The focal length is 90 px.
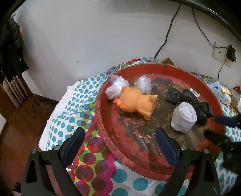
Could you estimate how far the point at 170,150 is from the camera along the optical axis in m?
0.068

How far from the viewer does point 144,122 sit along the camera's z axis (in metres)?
0.180

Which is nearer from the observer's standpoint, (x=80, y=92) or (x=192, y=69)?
(x=192, y=69)

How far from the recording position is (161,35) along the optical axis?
280 mm

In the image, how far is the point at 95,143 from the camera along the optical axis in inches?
6.11

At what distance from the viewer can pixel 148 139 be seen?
0.154m

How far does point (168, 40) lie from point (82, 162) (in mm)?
476

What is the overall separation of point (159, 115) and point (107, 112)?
11.3 cm

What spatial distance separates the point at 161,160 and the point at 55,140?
1.136ft

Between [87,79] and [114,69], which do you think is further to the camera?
[87,79]

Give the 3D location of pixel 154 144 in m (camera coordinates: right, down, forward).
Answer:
(0.061, 0.074, 0.146)

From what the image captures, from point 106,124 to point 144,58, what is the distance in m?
0.306

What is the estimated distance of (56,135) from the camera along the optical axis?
0.894ft

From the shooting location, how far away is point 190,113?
135 millimetres

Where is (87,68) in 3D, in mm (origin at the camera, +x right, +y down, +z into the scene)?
(-204, -207, 523)

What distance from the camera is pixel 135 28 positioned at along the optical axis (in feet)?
0.952

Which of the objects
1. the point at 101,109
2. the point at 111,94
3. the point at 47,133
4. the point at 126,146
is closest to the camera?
the point at 126,146
